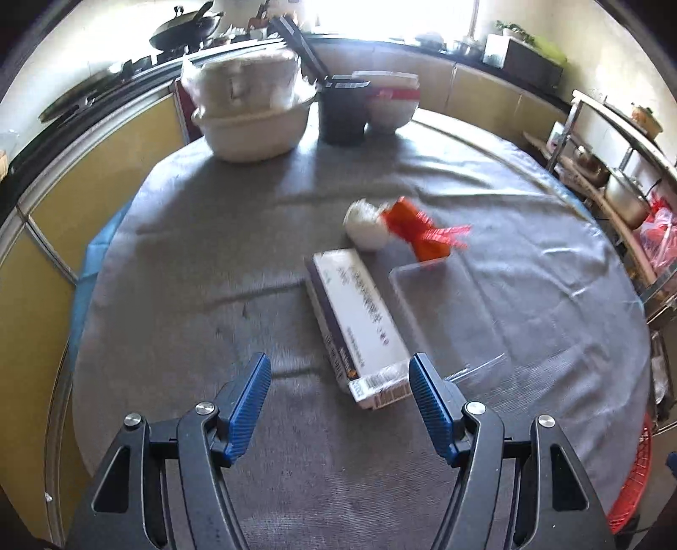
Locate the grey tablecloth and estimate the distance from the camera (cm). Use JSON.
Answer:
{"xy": [212, 253], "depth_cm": 22.4}

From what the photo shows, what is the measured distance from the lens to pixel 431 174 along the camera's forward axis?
0.317 m

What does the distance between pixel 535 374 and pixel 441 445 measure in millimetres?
171

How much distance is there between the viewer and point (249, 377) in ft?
0.313

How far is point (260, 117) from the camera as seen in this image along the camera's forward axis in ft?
0.810

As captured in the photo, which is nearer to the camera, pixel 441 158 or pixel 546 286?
pixel 546 286

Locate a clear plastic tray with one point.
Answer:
[444, 308]

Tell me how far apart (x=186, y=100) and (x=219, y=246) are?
1.670 feet

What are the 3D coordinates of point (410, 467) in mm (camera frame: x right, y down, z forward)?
(47, 115, 136)

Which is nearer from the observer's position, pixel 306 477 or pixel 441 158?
pixel 306 477

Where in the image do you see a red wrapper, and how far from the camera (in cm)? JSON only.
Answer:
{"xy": [422, 231], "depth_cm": 20.5}

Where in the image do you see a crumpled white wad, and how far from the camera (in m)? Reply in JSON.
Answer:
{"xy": [365, 226], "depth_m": 0.208}

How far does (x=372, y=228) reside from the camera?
0.207m

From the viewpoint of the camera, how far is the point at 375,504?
0.399 ft

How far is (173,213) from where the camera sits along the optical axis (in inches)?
10.10

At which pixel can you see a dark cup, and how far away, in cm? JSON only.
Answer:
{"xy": [343, 110], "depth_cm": 31.0}

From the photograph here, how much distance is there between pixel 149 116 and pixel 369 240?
52.1 centimetres

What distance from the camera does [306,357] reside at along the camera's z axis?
0.578 feet

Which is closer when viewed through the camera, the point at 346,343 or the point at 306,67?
the point at 346,343

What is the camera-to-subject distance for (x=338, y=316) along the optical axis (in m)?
0.175

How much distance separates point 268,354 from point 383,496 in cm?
12.6

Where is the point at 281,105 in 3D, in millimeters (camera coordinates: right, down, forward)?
(-68, -222, 250)
